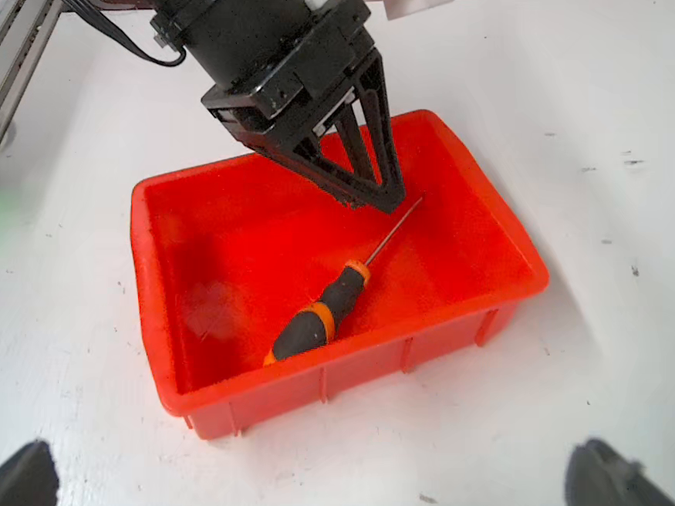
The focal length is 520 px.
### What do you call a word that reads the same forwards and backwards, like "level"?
A word that reads the same in both directions is called a palindrome.

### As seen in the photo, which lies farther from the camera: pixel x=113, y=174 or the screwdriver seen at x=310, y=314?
pixel x=113, y=174

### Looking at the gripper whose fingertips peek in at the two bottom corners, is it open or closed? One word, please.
Open

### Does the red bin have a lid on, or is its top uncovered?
Uncovered, no lid

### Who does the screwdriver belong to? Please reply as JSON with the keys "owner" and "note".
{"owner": null, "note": "The photo can't show who owns the screwdriver."}

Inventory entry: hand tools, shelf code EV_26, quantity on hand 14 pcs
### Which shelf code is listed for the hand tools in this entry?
The shelf code listed is EV_26.

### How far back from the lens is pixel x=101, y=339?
12.1 inches

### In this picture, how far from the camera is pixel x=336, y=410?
11.4 inches

